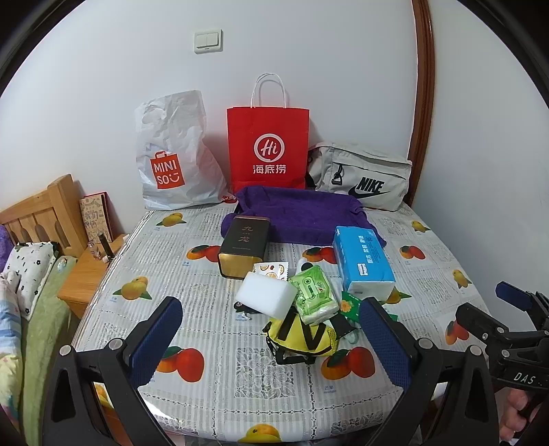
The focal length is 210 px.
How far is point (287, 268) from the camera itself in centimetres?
32.4

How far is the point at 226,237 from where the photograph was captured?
0.383 meters

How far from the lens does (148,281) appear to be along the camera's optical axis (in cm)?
36.0

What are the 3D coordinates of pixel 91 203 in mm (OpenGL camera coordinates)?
(-756, 147, -636)

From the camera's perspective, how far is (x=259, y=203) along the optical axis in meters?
0.603

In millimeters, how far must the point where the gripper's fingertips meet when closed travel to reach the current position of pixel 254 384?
187

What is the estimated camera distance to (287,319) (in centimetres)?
29.3

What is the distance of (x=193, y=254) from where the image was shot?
432 millimetres

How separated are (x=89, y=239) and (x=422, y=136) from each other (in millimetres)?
1503

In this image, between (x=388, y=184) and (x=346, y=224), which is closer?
(x=346, y=224)

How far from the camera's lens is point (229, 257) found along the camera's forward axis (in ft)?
1.159

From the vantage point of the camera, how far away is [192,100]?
15.80 inches

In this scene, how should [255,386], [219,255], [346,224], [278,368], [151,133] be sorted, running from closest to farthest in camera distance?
[255,386] < [278,368] < [219,255] < [151,133] < [346,224]

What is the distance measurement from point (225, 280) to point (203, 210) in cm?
27.4

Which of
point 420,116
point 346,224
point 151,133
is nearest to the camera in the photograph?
point 151,133

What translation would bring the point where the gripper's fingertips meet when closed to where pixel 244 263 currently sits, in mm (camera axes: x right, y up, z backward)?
(-45, -9, -227)

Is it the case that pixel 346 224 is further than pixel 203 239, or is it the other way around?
pixel 346 224

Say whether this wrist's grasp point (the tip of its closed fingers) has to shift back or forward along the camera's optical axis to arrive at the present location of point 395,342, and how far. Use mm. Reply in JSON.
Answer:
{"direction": "back", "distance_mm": 62}

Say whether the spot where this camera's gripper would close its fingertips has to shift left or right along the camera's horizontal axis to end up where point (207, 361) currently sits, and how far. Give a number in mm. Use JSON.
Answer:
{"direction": "left", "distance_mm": 90}

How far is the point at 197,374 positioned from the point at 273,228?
1.061 feet

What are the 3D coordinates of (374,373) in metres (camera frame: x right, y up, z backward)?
(0.150, -0.196, -0.233)

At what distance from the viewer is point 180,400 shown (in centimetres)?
19.7

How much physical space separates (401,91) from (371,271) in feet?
2.462

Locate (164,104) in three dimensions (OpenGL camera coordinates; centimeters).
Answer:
(-24.6, 30.9, -36.9)

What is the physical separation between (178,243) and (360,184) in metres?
0.530

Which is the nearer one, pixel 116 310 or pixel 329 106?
pixel 116 310

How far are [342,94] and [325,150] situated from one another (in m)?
0.247
